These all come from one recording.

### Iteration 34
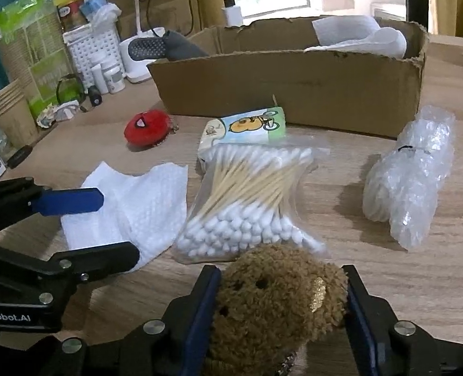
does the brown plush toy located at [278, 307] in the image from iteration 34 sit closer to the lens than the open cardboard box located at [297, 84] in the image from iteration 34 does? yes
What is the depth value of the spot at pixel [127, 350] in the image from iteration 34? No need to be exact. approx. 0.07 meters

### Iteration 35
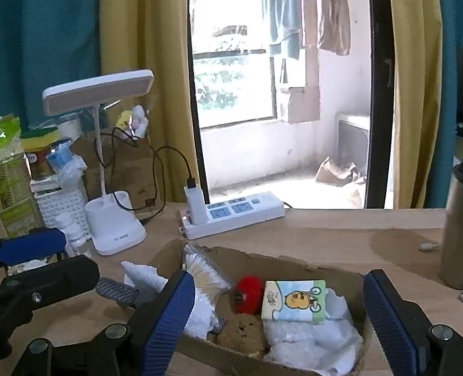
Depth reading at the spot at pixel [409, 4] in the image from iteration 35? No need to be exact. approx. 0.67 meters
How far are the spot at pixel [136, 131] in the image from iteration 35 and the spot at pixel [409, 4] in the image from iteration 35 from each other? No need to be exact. approx. 0.89 meters
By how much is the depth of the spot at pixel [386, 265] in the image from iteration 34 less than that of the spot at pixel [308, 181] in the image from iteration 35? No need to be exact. 2.31 meters
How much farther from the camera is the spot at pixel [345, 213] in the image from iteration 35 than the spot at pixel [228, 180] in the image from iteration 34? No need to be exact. 0.35 meters
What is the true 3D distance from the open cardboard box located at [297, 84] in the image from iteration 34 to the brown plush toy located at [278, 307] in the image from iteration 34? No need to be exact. approx. 0.17 meters
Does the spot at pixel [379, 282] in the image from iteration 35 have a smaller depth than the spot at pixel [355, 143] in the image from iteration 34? yes
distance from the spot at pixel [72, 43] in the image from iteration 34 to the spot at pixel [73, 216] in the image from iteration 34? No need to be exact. approx. 0.42 meters
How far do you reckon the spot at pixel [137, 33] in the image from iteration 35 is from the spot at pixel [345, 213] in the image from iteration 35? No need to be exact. approx. 0.63 meters
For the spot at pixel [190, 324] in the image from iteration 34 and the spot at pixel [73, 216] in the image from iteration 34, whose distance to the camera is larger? the spot at pixel [73, 216] in the image from iteration 34
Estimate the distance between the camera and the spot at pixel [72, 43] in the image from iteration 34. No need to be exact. approx. 0.45 meters
